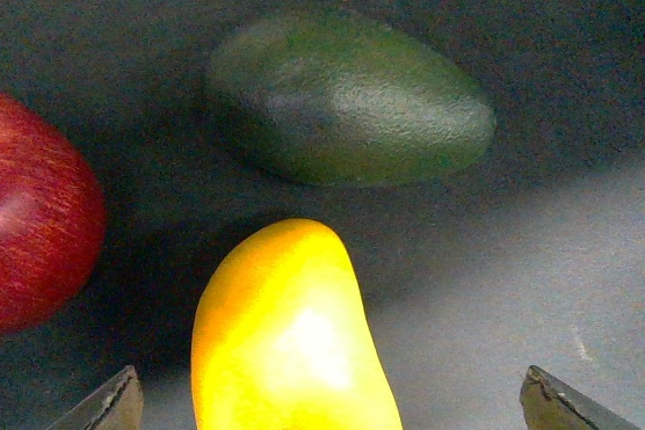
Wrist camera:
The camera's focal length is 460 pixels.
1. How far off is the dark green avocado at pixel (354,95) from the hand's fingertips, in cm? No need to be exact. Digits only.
8
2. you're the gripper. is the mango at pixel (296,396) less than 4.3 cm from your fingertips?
yes
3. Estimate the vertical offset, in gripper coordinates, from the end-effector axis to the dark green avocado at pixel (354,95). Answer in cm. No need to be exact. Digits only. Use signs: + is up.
5
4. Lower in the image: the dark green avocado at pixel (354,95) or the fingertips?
the fingertips
